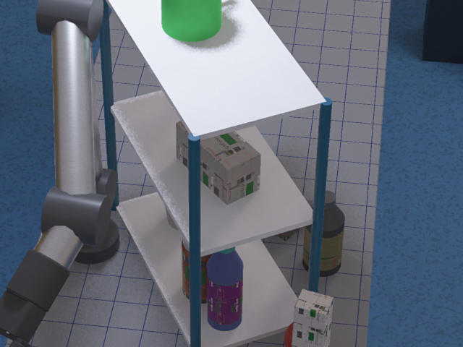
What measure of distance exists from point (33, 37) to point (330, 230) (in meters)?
2.25

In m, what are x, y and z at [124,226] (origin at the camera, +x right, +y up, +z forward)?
(-0.181, -0.090, 2.455)

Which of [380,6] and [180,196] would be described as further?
[380,6]

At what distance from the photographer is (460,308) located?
11.680 ft

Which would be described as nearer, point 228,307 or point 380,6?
point 228,307

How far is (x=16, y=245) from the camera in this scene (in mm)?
3705

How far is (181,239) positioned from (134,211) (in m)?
0.10

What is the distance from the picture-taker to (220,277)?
7.180 feet

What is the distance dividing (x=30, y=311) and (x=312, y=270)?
48.2 cm

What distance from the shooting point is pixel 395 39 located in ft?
14.38

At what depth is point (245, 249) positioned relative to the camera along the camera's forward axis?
240.3 cm

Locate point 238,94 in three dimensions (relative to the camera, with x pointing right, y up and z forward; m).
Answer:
(0.010, 0.110, 2.003)

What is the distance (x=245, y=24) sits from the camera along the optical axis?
2.12 m

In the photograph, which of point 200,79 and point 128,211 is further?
point 128,211

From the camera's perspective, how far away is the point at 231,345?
7.388 ft

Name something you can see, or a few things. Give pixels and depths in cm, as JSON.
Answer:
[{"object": "bottle", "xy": [328, 238], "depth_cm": 231.4}]

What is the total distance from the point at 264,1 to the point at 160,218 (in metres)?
0.68

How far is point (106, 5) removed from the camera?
7.214ft
